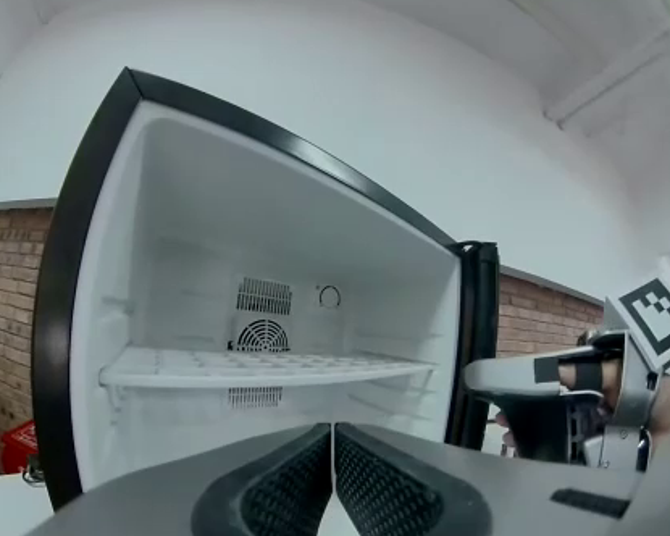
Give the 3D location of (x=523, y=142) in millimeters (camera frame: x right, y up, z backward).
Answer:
(1109, 785, -1200)

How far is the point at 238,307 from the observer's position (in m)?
0.33

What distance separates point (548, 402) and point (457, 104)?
4.770 ft

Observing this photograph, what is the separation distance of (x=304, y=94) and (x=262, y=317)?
37.69 inches

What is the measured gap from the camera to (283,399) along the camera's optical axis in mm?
351

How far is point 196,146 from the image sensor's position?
5.40 inches

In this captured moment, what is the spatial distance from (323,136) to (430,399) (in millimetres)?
905

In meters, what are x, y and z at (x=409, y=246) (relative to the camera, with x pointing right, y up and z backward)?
(0.087, 0.027, -0.284)

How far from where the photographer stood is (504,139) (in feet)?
3.76

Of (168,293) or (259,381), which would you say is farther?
(168,293)

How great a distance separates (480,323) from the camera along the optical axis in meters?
0.29

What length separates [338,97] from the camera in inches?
36.79

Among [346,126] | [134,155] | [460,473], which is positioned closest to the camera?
[460,473]

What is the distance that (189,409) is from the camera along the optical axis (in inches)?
10.32

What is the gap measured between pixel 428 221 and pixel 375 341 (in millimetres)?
218

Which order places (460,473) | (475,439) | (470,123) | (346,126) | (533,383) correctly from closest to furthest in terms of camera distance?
(460,473) < (533,383) < (475,439) < (346,126) < (470,123)

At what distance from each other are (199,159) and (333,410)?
432 mm

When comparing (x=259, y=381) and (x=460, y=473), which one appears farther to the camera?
(x=259, y=381)

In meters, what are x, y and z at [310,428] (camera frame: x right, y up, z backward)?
(-0.011, -0.070, -0.091)

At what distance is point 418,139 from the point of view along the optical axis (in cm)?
97.4

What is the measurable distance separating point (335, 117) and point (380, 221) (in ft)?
2.86

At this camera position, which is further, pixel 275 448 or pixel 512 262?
pixel 512 262

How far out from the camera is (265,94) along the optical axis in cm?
86.7
